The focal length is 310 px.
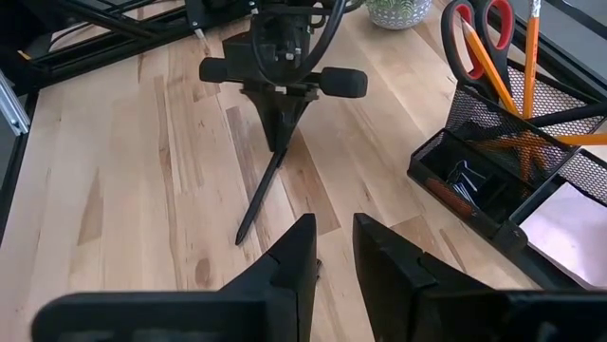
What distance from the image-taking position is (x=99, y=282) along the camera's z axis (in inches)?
13.02

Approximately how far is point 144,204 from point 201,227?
3.47 inches

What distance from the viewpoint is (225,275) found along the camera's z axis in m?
0.313

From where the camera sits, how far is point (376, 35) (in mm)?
471

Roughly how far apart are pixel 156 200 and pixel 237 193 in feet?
0.338

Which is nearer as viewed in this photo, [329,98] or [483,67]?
[483,67]

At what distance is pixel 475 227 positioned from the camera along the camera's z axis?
0.956 ft

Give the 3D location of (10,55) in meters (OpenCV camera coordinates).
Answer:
(-0.480, -0.186, 0.492)

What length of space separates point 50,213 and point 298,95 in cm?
35.1

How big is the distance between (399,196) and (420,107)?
12.8 cm

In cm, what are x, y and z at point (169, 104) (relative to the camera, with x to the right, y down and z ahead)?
(-21.2, -10.1, 46.4)

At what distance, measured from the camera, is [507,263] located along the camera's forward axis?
27.7 cm

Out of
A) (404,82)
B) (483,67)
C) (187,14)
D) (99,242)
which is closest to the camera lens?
(483,67)

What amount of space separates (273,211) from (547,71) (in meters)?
0.379

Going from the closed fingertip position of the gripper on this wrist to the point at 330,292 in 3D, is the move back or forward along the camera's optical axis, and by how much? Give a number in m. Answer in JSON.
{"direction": "forward", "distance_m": 0.180}

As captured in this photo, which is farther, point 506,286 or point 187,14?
point 187,14

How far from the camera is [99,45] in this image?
554mm

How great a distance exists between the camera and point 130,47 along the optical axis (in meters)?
0.539

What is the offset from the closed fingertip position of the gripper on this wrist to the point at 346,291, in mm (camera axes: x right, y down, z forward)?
(24, 93, 178)

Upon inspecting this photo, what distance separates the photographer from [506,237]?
263mm

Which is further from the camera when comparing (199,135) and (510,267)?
(199,135)

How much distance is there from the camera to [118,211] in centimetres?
37.6

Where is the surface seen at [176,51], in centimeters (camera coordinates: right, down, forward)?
(-23.1, -20.8, 53.3)

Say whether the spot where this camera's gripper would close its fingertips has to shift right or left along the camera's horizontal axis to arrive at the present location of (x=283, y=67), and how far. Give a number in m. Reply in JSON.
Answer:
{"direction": "left", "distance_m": 0.034}

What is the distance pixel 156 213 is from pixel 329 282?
22.2 centimetres

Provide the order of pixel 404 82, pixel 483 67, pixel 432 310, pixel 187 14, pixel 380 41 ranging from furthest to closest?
pixel 187 14, pixel 380 41, pixel 404 82, pixel 483 67, pixel 432 310

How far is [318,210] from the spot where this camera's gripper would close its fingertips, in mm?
227
